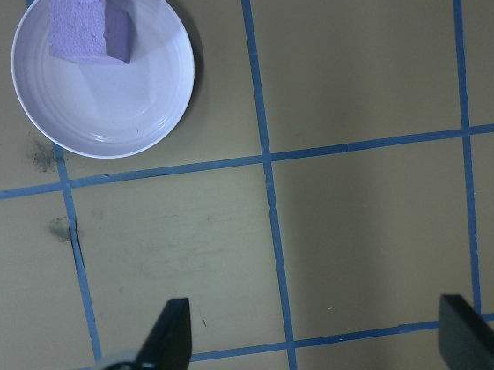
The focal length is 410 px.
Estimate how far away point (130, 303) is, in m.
0.499
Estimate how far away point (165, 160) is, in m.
0.481
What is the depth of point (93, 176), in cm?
48.1
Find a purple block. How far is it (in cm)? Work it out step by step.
Position in the image: (88, 24)
Edges: (50, 29), (128, 29)
Size in pixels = 128 - 50 = 78 px
Actual size ≈ 7.6 cm
Distance = focal length * actual size / size in pixels = 410 * 7.6 / 78 = 39.9 cm
